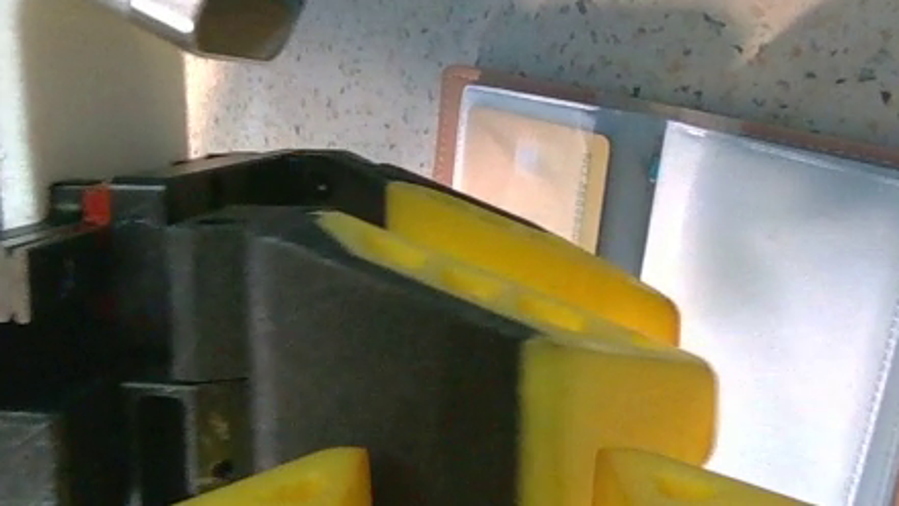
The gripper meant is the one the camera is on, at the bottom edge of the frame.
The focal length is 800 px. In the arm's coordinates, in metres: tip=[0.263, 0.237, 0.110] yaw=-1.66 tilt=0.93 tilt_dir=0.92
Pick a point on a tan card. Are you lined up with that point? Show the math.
Tan card: pixel (531, 168)
Going straight down, the gripper lands at: (483, 488)
Gap right in the picture ~ -0.081 m, after correcting for the viewing angle (in raw pixels, the point is right of the landing spot)
Gap up in the picture ~ 0.039 m
Picture right, in the arm's axes = (cos(yaw), sin(yaw)) = (cos(-1.66), sin(-1.66)) = (-0.089, -0.996)
Picture up, in the arm's axes = (-sin(yaw), cos(yaw)) = (0.996, -0.089)
Move = gap right * picture right + gap up * picture up = -0.081 * (-0.089, -0.996) + 0.039 * (0.996, -0.089) = (0.046, 0.077) m
Target = tip + move = (0.263, 0.237) + (0.046, 0.077) = (0.309, 0.314) m
Distance to move = sqrt(0.046**2 + 0.077**2) = 0.090 m
Lined up (within 0.02 m)? 0.090 >= 0.02, so no
